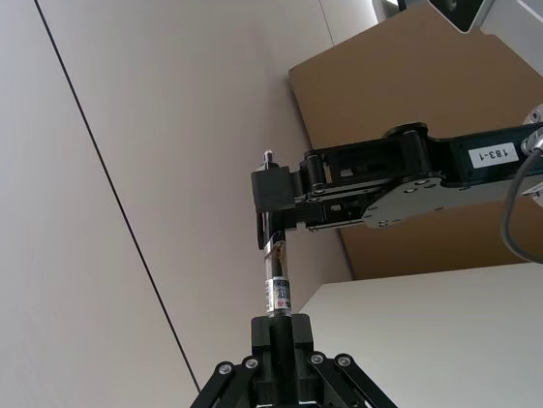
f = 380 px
what depth is the point at [368, 177] at
Tell me briefly.
Somewhere near 16.5 cm.

How far away from the viewer does the point at [114, 318] sit? Tell me briefly.
Approximately 49.4 cm.

Camera-to-point at [449, 366] range? Tell me briefly.
51.9 cm or so.

For the log: distance between the point at [317, 235] and the point at [449, 366]? Answer in a sentence.
My estimate is 45.9 cm.

Quick one: depth of the point at [22, 69]? Tell me briefly.
Maybe 45.8 cm.

Of the two, the point at [317, 235] and the point at [96, 351], which one is farther back? Answer in a sentence.
That would be the point at [317, 235].

Depth to the point at [416, 406], please. Tell me briefly.
Somewhere near 46.3 cm.

Tell me how far it is between the point at [22, 69] and the point at [416, 406]. Tell me briefly.
~63.3 cm

